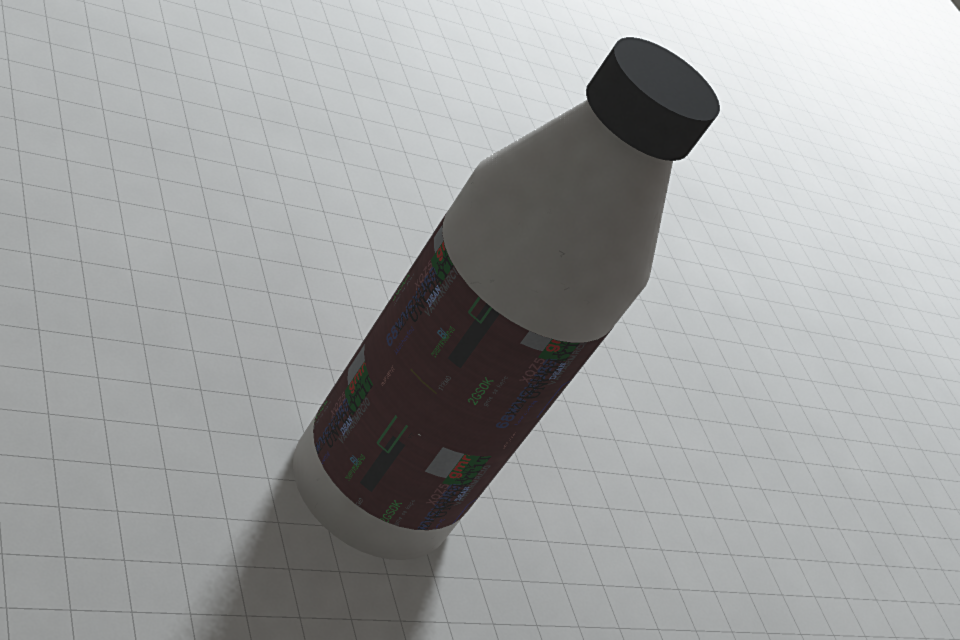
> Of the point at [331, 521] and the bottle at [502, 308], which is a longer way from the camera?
the point at [331, 521]
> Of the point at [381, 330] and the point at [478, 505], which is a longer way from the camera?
the point at [478, 505]
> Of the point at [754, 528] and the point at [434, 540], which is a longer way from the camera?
the point at [754, 528]
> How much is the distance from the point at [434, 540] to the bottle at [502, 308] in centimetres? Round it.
approximately 9 cm
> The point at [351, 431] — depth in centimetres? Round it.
approximately 40 cm
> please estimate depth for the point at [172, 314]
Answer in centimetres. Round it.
approximately 45 cm
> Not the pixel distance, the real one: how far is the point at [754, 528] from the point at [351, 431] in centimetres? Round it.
approximately 18 cm
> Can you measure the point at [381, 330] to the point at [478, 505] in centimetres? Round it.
approximately 9 cm
